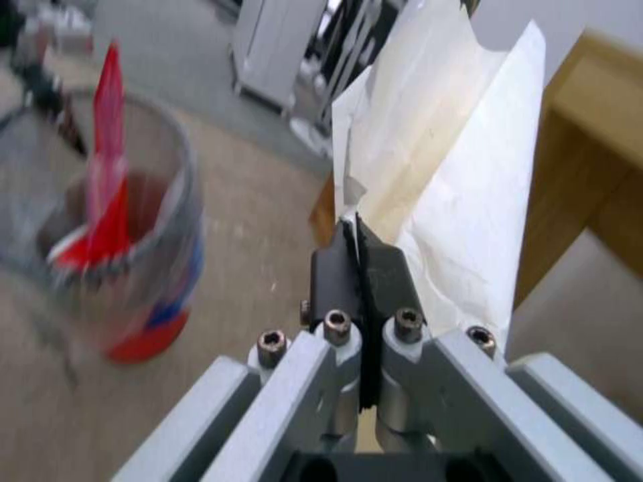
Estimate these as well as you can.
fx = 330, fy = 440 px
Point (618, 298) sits 0.876 m from the camera.
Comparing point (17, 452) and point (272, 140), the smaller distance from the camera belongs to point (17, 452).
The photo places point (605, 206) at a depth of 0.847 m.
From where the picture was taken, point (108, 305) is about 0.380 m away.
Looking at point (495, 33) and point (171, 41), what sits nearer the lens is point (495, 33).
